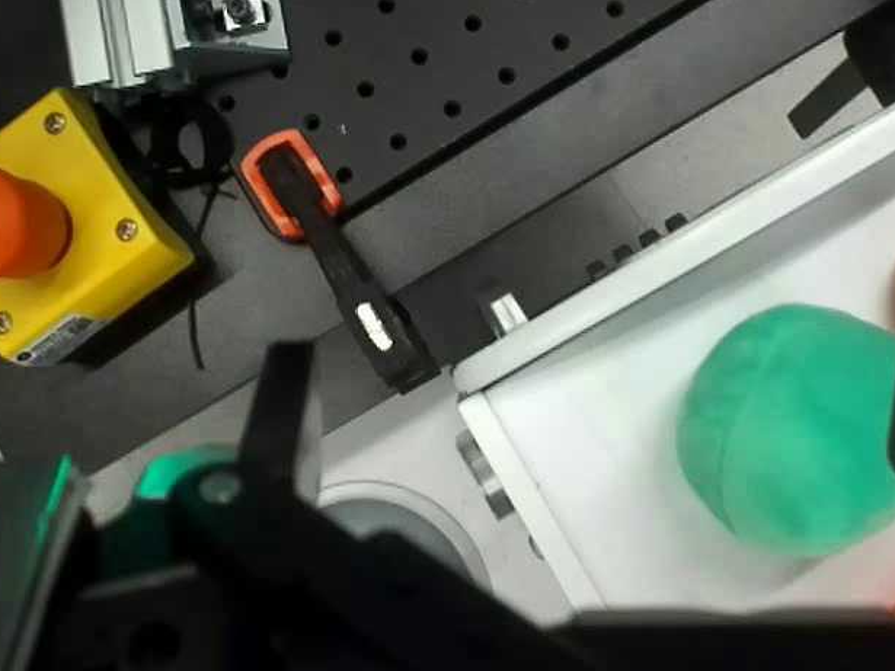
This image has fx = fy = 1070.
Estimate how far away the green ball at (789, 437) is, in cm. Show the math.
True size ≈ 6.3 cm
Opposite edges: (780, 306), (799, 557)
Apparent size = √((799 - 780)² + (557 - 306)²) = 252 px
Depth = focal length · true size / apparent size = 1070 · 6.3 / 252 = 26.8 cm
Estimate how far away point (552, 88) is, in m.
0.437
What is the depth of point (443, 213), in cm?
43.5
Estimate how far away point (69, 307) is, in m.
0.385
